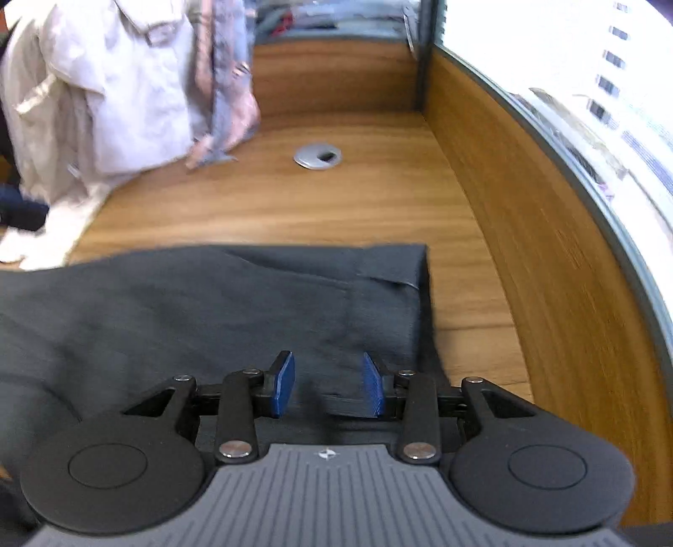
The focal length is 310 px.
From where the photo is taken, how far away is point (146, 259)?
26.8 centimetres

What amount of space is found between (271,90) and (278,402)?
496 mm

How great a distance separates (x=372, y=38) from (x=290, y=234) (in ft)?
1.13

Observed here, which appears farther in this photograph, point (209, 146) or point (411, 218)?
point (209, 146)

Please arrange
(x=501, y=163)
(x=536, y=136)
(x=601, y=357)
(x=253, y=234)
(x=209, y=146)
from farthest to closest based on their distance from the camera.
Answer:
(x=209, y=146)
(x=253, y=234)
(x=501, y=163)
(x=536, y=136)
(x=601, y=357)

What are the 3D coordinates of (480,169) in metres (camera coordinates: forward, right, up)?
(0.288, 0.150, 0.123)

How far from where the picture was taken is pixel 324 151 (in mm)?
380

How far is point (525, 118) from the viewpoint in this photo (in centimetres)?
19.6

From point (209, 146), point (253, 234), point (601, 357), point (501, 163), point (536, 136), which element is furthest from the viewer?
point (209, 146)

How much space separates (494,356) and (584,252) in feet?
0.34

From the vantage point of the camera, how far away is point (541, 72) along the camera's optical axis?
0.16 m

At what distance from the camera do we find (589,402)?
14.6cm

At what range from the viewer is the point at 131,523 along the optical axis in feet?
0.11

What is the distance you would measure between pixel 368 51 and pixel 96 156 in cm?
43.5

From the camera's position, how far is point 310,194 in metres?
0.33

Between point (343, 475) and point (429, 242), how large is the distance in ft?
0.86

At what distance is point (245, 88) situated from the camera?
37.7cm

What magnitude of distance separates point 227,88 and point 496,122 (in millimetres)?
350

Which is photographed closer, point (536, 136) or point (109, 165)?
point (536, 136)

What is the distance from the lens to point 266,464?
5.4cm

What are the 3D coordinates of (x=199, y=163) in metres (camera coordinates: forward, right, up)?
(0.385, -0.182, 0.172)

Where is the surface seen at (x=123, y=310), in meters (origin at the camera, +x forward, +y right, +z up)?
(0.242, -0.187, -0.019)

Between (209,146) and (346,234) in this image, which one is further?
(209,146)
